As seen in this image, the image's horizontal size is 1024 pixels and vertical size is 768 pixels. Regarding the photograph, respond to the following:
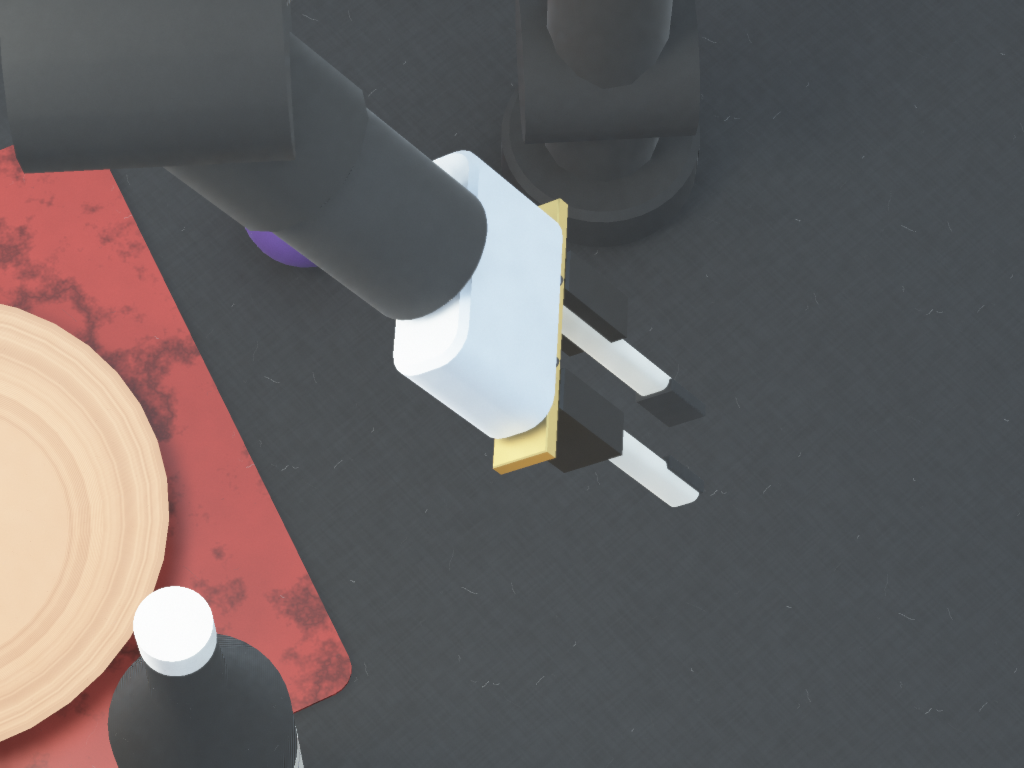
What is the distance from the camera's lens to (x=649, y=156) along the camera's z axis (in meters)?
1.503

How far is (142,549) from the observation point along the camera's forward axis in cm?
143.0

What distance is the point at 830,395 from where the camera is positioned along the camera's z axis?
1.491 m

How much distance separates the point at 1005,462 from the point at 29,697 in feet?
1.612

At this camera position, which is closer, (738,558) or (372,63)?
(738,558)

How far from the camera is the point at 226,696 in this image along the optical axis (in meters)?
1.176

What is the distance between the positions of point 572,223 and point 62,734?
0.359 m

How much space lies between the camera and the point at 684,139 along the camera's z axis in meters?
1.512

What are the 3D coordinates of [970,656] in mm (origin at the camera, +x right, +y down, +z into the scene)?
(221, 132, 1434)

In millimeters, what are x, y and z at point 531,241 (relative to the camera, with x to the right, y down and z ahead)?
(7, -50, 1044)

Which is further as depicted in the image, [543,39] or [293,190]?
[543,39]

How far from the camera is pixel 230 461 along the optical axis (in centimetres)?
147.2

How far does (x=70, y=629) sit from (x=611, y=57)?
1.231 feet

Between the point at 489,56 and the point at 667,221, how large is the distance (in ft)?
0.449

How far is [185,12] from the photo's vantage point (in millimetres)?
883

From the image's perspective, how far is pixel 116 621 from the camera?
1414 millimetres

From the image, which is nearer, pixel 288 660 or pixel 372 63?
pixel 288 660
